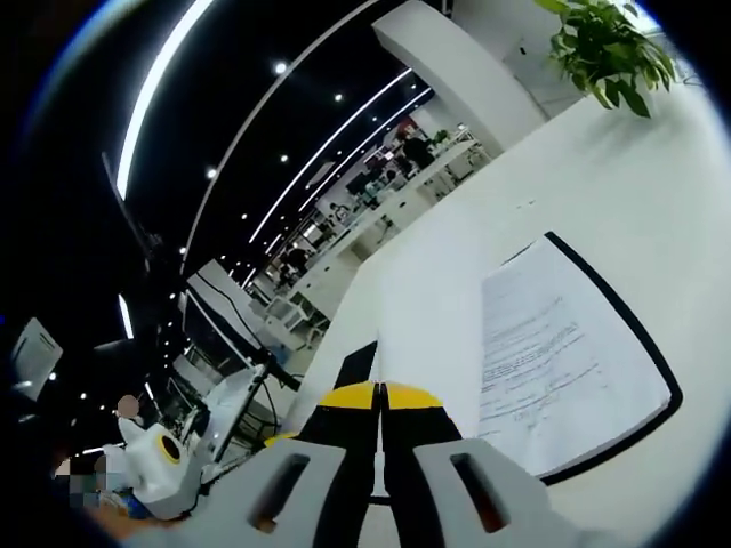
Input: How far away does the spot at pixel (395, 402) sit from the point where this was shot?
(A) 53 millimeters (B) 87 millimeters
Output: B
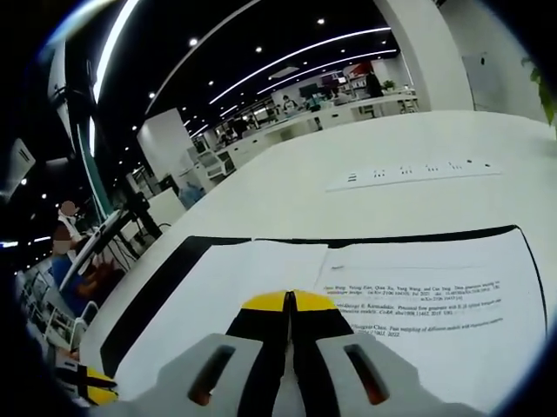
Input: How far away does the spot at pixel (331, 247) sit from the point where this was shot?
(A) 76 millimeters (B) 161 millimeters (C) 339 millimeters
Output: B
